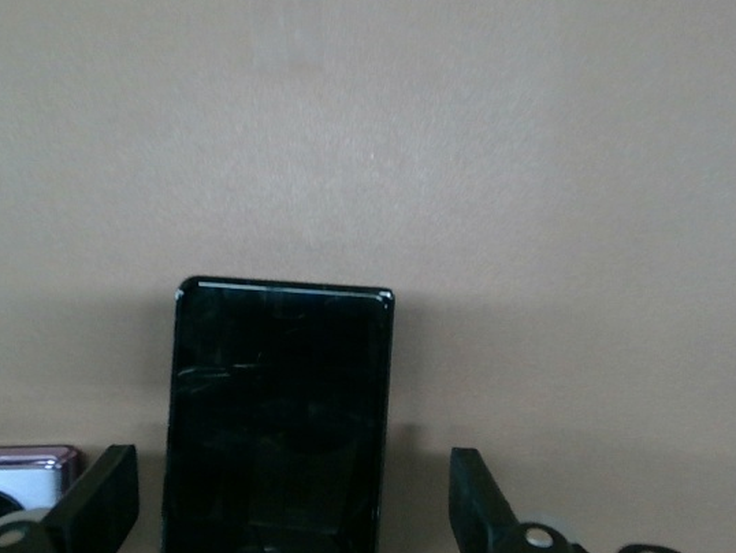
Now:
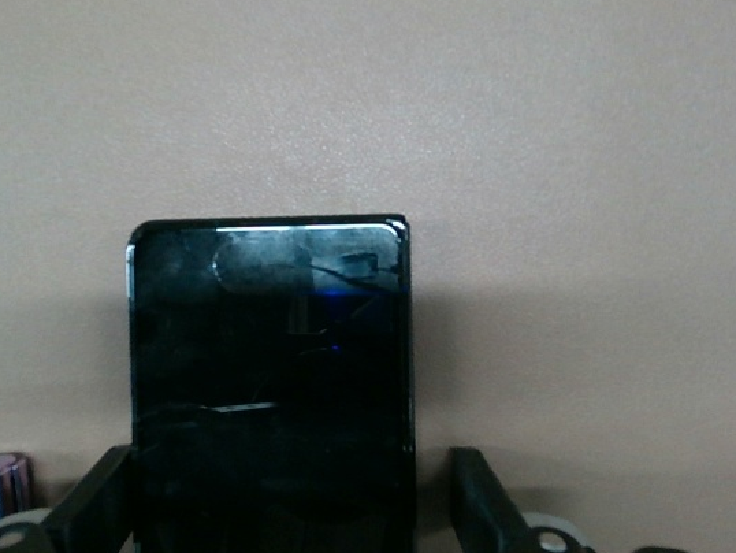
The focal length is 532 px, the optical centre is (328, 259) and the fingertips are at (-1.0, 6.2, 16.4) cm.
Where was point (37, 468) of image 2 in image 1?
[85, 460]
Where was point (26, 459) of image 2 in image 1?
[77, 452]
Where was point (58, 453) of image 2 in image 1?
[101, 448]
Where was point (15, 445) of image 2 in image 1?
[67, 439]
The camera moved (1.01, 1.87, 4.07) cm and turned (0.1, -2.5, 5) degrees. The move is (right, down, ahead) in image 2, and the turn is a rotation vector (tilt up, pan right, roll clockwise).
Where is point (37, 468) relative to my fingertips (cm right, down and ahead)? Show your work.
Same point in image 1: (85, 460)
Lens distortion: small
With the camera's turn undone = (85, 460) rotated by (-0.1, 2.5, -5) degrees = (130, 477)
Shift in x = 130 - 37 = 93 px
Pixels from centre = 130 - 328 = -198 px
Depth = (focal length · move right - pixels from centre · move ahead) / shift = (532 · 1.01 - (-198) · 4.07) / 93 = (537.32 - (-805.86)) / 93 = 1343.18 / 93 = 14.4 cm
Right of the camera = (x - centre x) · depth / focal length = (37 - 328) · 14.4 / 532 = -7.9 cm
Down from the camera = (y - centre y) · depth / focal length = (468 - 259) · 14.4 / 532 = 5.7 cm
Offset = (right, down, depth) - fingertips = (-7.9, 5.7, 14.4) - (-1.0, 6.2, 16.4) = (-6.9, -0.5, -2.0) cm
Between the fingers? no
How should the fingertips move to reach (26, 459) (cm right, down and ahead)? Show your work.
Same point in image 1: (77, 452)
Lens distortion: small
With the camera's turn undone = (77, 452) rotated by (-0.1, 2.5, -5) degrees = (122, 469)
Shift in x = 122 - 26 = 96 px
Pixels from centre = 122 - 328 = -206 px
Depth = (focal length · move right - pixels from centre · move ahead) / shift = (532 · 1.01 - (-206) · 4.07) / 96 = (537.32 - (-838.42)) / 96 = 1375.74 / 96 = 14.3 cm
Right of the camera ≈ -8.2 cm
Down from the camera ≈ 5.5 cm
Offset = (right, down, depth) - fingertips = (-8.2, 5.5, 14.3) - (-1.0, 6.2, 16.4) = (-7.2, -0.7, -2.1) cm
Between the fingers? no
